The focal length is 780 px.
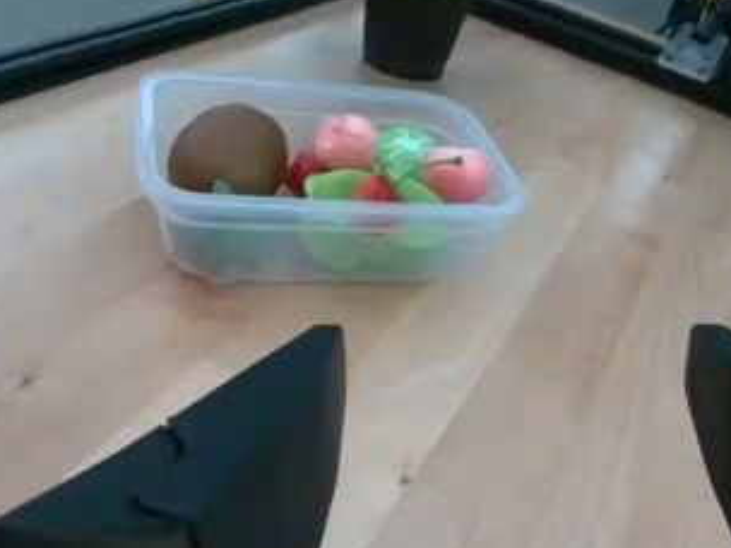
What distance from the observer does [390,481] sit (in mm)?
282

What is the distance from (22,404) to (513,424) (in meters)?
0.180

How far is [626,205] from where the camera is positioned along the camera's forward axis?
0.487 metres

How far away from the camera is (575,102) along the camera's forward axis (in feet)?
2.022

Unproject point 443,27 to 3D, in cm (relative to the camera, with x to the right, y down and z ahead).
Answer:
(5.7, -17.8, 54.9)

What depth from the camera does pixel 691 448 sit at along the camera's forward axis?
320 millimetres

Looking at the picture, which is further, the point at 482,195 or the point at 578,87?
the point at 578,87

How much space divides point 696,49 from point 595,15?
11.0 cm

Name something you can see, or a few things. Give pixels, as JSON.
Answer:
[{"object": "small clear plastic rectangular container", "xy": [171, 222]}]

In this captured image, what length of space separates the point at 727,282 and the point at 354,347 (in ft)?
0.777

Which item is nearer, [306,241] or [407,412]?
[407,412]

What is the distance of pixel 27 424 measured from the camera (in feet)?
0.911

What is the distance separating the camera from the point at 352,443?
0.294m

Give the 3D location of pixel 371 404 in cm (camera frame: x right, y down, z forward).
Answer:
(0.3, 5.1, 31.0)

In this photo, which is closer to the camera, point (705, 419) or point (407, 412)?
point (705, 419)

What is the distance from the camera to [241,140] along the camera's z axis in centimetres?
36.9

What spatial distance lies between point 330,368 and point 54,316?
0.255 meters

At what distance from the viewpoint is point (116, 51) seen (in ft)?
1.664
